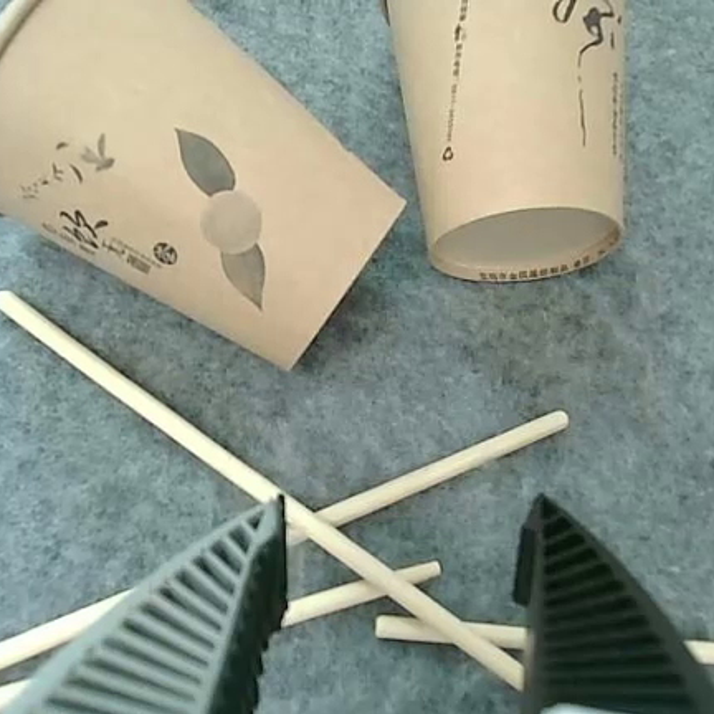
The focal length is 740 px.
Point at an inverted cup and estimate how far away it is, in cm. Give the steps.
Position in the image: (521, 133)
Opposite edges: (410, 141), (623, 141)
Span in pixels = 623 − 410 = 213 px
Physical span ≈ 5.1 cm
Distance = focal length × physical span / span in pixels = 740 × 5.1 / 213 = 17.7 cm
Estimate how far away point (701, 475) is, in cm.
20.3
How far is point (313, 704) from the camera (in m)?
0.175
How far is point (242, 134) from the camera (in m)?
0.149
